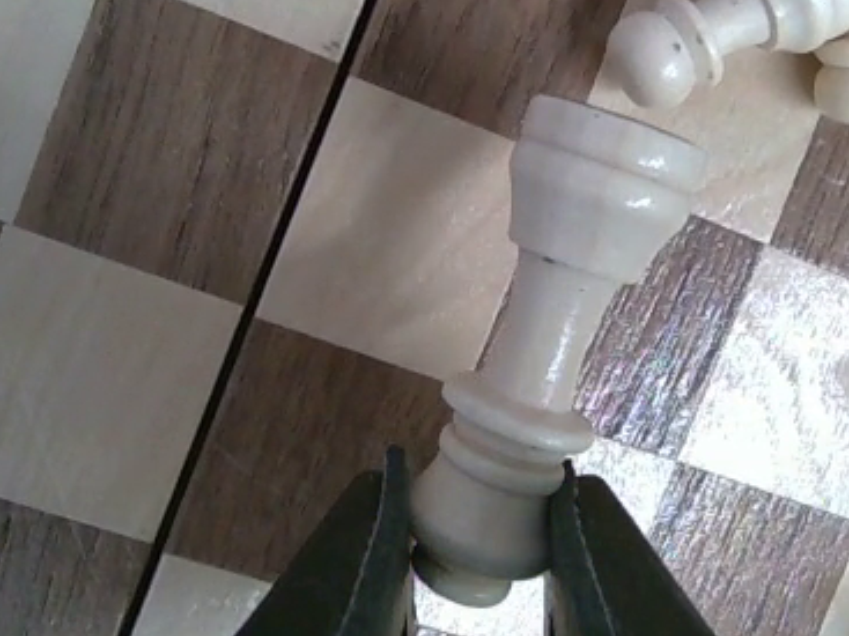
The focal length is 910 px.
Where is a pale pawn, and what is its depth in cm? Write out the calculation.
Pixel: (604, 183)
Edge pixels: (463, 601), (624, 118)
Span in the image = √((624 - 463)² + (601 - 118)²) = 509 px
Physical span ≈ 4.4 cm
Depth = focal length × physical span / span in the image = 910 × 4.4 / 509 = 7.9 cm
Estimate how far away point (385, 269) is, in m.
0.109
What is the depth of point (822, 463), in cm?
12.2
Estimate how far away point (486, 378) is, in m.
0.086
